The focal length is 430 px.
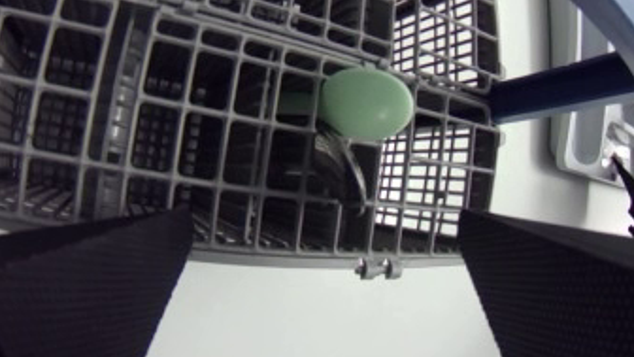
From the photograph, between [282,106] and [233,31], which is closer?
[233,31]

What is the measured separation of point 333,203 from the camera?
149 millimetres

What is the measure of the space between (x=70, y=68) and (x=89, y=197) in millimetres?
129

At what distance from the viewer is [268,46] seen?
0.441 feet

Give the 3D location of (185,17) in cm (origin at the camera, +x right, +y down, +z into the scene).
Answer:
(-4.1, -4.8, 12.0)

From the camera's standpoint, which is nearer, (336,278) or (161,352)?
(161,352)

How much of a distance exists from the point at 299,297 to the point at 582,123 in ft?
1.236

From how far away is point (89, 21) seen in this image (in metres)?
0.116

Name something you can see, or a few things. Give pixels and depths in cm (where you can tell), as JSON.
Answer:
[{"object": "green-tipped utensil", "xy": [363, 102], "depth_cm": 13.1}, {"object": "basket", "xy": [63, 87]}]

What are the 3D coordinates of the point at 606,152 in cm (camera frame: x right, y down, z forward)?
(37.1, -2.0, 46.0)

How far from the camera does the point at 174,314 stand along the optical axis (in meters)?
0.239

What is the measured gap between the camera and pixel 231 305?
0.837 feet

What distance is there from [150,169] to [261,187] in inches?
4.71

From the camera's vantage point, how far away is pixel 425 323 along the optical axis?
32.9 cm

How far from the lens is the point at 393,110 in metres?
0.126

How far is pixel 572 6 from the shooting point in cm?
36.5

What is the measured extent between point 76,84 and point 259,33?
0.450 feet

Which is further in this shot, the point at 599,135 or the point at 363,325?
the point at 599,135
